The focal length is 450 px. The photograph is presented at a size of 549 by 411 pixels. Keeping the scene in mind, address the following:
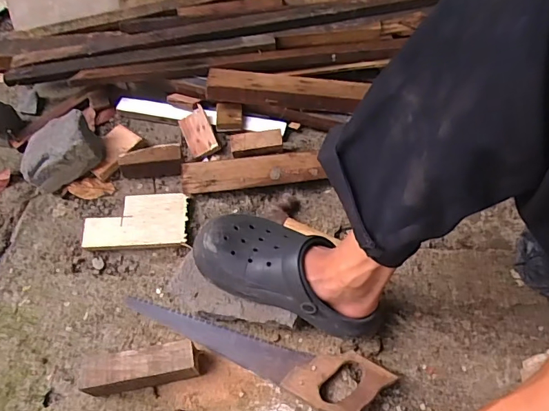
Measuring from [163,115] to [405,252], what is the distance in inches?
23.61

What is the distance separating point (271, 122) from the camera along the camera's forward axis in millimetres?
892

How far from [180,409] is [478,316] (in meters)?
0.481

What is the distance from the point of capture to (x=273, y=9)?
36.55 inches

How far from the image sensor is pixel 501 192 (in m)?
0.392

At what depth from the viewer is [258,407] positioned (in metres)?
0.639

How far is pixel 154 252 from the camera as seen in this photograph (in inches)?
30.90

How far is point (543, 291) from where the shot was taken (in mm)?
712

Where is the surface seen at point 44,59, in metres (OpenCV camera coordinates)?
(-0.463, -0.293, 0.898)

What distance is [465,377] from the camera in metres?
0.670

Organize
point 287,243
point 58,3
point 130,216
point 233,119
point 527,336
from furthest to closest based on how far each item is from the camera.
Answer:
point 58,3 → point 233,119 → point 130,216 → point 527,336 → point 287,243

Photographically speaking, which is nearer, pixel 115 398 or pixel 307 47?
pixel 115 398

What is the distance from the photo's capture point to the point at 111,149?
85.4cm

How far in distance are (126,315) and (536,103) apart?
628mm

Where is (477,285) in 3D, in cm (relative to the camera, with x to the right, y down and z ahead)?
(33.2, 13.0, 72.9)

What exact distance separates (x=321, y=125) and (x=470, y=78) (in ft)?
1.811

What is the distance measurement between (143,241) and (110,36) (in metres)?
0.453

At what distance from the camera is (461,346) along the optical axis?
689 millimetres

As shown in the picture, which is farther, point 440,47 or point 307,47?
point 307,47

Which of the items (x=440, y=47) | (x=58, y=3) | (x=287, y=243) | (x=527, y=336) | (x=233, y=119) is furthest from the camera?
(x=58, y=3)

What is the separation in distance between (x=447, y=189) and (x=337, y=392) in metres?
0.388

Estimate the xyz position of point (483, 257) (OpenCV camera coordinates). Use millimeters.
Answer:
(354, 88, 755)

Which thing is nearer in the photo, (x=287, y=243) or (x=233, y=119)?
(x=287, y=243)
